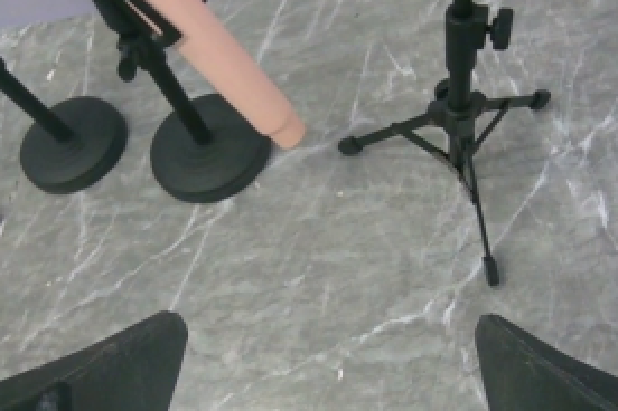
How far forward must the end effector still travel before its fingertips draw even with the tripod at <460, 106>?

8 inches

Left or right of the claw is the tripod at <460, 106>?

right

